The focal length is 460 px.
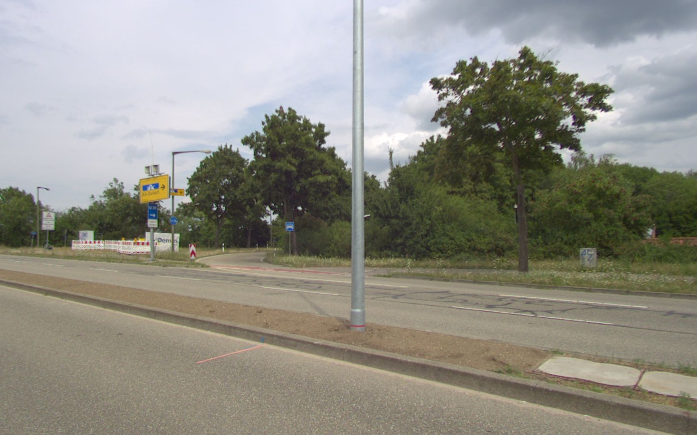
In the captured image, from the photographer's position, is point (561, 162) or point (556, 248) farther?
point (556, 248)

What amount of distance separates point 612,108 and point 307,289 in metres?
11.8

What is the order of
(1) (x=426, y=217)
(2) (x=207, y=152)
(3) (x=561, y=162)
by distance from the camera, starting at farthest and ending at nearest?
(2) (x=207, y=152) → (1) (x=426, y=217) → (3) (x=561, y=162)

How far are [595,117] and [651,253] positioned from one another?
26.7ft

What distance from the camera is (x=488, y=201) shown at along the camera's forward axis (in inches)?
1660

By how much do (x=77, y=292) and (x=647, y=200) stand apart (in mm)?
25570

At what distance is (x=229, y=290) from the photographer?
12551 millimetres

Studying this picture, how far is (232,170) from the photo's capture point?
60.1 meters

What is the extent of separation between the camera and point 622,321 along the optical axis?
8.32 metres

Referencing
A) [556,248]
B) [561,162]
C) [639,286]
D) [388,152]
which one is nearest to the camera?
[639,286]

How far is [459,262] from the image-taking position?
26359mm

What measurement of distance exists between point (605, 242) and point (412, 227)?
981cm

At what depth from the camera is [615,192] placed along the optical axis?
77.5 feet

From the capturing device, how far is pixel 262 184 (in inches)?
1467

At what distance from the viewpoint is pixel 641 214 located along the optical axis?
2381 cm

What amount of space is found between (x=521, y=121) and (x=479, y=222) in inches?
417

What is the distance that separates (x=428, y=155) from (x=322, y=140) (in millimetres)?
14917

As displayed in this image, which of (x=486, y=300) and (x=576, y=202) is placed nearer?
(x=486, y=300)

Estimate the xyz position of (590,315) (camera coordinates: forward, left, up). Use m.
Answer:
(9.33, -4.63, -1.84)

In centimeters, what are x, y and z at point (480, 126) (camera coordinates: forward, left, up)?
(1864, -511, 343)

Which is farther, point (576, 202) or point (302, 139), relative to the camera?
point (302, 139)

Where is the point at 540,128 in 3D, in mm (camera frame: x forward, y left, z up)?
(17261, -6787, 3082)

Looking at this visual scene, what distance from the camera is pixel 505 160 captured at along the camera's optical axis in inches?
782
